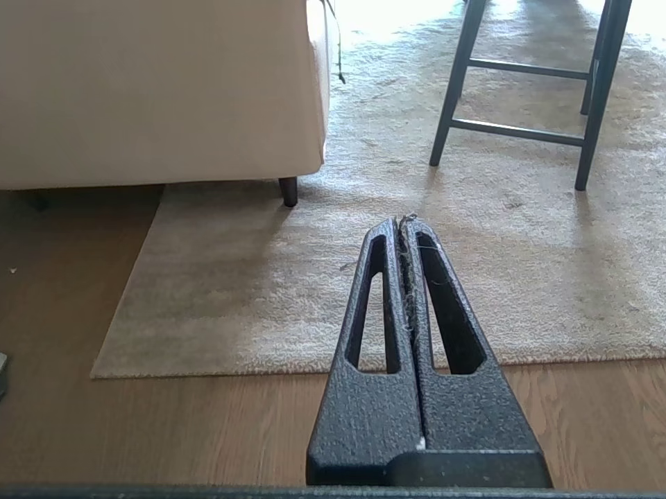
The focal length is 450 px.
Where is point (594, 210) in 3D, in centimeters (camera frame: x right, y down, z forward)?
(61.5, -9.2, 100.9)

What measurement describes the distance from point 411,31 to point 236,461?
1.595 m

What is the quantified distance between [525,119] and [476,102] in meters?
0.162

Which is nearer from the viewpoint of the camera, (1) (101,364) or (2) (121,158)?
(1) (101,364)

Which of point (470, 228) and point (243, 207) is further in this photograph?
point (243, 207)

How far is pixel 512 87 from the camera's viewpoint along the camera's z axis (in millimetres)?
1389

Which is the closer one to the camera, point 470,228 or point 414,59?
point 470,228

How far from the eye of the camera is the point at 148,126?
87.6 cm

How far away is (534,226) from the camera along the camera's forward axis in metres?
0.989

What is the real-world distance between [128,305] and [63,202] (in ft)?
1.426

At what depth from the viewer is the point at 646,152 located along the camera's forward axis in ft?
3.705

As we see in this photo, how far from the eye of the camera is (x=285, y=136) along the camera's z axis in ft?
2.900

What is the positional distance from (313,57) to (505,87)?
33.65 inches

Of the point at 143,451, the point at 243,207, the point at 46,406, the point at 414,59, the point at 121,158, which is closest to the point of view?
the point at 143,451

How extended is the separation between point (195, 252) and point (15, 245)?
1.450ft

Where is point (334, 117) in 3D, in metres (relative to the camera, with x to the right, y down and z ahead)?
(0.004, -0.394, 1.337)

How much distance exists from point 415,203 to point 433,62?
0.714 metres

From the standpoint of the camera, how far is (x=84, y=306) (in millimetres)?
956

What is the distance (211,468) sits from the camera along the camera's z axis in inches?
28.46

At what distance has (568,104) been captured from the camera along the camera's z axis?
1.305 meters

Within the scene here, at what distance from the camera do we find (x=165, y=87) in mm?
816

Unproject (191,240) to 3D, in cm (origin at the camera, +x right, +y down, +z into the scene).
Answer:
(-32.4, -2.1, 105.2)

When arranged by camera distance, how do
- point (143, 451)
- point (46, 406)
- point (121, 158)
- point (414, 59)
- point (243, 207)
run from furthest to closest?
point (414, 59) > point (243, 207) > point (121, 158) > point (46, 406) > point (143, 451)
